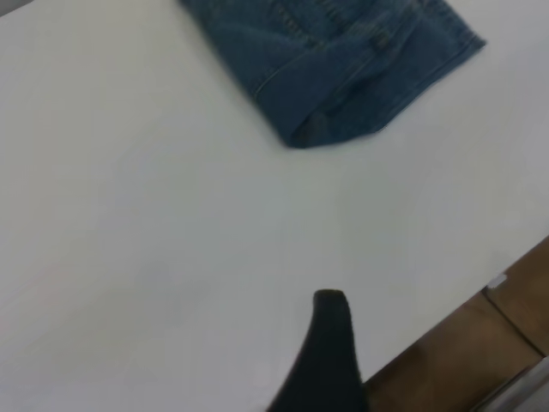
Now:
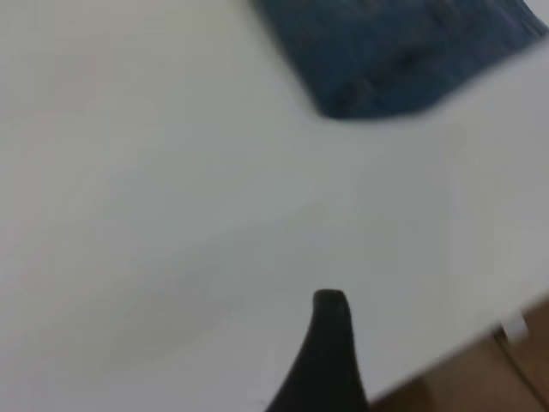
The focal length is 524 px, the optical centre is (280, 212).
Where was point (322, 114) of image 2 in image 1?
[286, 146]
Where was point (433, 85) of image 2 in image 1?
[382, 107]
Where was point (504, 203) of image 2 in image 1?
[455, 207]
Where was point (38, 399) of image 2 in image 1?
out of view
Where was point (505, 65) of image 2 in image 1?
[445, 78]
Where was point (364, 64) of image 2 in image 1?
[318, 98]
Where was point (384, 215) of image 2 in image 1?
[352, 232]
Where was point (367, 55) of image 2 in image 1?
[319, 89]
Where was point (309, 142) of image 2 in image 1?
[278, 174]
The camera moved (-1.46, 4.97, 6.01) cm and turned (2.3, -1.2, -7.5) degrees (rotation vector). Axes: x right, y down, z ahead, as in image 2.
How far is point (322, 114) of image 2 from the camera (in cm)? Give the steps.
Same point in image 1: (286, 146)
Lens distortion: small
Corrected for the turn = (286, 146) rotated by (-2.3, 1.2, 7.5) degrees = (304, 169)
Shift in y = 169 - 114 = 55 px
Pixels from centre = 169 - 212 = -43 px
Depth = (focal length * move down - pixels from centre * move ahead) / shift = (524 * 4.97 - (-43) * 6.01) / 55 = (2604.28 - (-258.43)) / 55 = 2862.71 / 55 = 52.0 cm
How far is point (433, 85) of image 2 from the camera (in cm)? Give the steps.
Same point in image 1: (382, 107)
Lens distortion: small
Corrected for the turn = (382, 107) rotated by (-2.3, 1.2, 7.5) degrees = (404, 143)
Shift in y = 143 - 85 = 58 px
Pixels from centre = 143 - 212 = -69 px
Depth = (focal length * move down - pixels from centre * move ahead) / shift = (524 * 4.97 - (-69) * 6.01) / 58 = (2604.28 - (-414.69)) / 58 = 3018.97 / 58 = 52.1 cm
